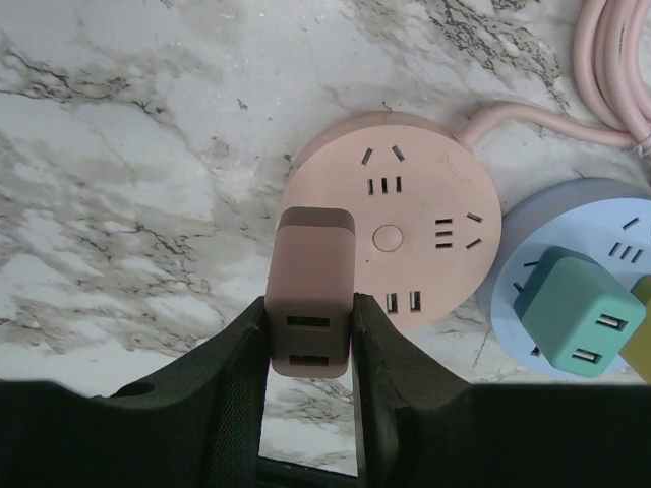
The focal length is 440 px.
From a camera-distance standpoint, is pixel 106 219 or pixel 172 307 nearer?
pixel 106 219

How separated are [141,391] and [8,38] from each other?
0.701 ft

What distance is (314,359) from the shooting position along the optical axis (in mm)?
136

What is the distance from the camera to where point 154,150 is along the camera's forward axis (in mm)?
226

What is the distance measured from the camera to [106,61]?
0.208 metres

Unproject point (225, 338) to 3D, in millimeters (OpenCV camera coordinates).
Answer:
(-23, 22, 103)

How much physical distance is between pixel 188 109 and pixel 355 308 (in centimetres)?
14.4

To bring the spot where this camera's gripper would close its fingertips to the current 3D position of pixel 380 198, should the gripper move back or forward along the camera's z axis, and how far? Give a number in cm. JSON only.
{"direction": "forward", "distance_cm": 5.3}

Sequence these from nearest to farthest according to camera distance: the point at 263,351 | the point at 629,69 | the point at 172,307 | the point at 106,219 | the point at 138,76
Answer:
the point at 263,351, the point at 629,69, the point at 138,76, the point at 106,219, the point at 172,307

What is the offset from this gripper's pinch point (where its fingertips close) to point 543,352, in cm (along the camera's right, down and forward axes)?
(10.0, 2.7, 4.1)

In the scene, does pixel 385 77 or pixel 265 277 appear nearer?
pixel 385 77

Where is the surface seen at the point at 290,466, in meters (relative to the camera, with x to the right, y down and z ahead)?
(-0.026, 0.165, 0.324)

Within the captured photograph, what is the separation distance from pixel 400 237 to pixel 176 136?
0.122m

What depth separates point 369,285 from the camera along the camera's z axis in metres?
0.221

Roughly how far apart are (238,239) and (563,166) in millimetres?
175

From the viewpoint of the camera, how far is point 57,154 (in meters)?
0.228

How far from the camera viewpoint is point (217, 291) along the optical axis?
0.260 meters

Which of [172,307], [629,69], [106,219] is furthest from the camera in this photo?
[172,307]

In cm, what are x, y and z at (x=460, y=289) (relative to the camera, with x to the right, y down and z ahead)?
(6.8, 2.3, 22.1)

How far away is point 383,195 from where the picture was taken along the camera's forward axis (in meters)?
0.201

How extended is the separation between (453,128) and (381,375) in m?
0.166

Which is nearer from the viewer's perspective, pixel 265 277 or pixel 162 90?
pixel 162 90

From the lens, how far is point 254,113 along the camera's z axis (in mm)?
216

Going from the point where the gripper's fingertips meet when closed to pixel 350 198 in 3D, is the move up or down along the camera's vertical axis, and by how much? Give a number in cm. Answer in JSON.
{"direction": "up", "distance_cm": 4.1}

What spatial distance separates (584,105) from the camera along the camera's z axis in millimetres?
209

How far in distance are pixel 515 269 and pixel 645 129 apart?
8.3cm

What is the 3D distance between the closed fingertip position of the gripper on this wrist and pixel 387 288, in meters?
0.081
